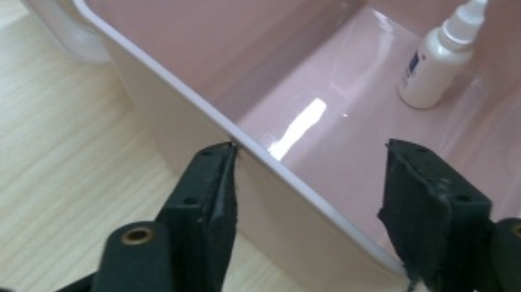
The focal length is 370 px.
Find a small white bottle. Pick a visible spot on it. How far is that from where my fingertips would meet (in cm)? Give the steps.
Where the fingertips would meet: pixel (313, 167), depth: about 11.4 cm
Small white bottle: pixel (445, 51), depth: about 21.7 cm
Ahead = object depth - fingertip depth = 21.7 - 11.4 = 10.3 cm
Right of the fingertips: about 8.7 cm
Down from the fingertips: about -6.2 cm
Straight-line distance = sqrt(ahead^2 + right^2 + down^2) = sqrt(10.3^2 + 8.7^2 + (-6.2)^2) = 14.8 cm
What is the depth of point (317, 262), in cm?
13.1
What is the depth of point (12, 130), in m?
0.230
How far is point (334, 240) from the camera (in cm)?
9.3
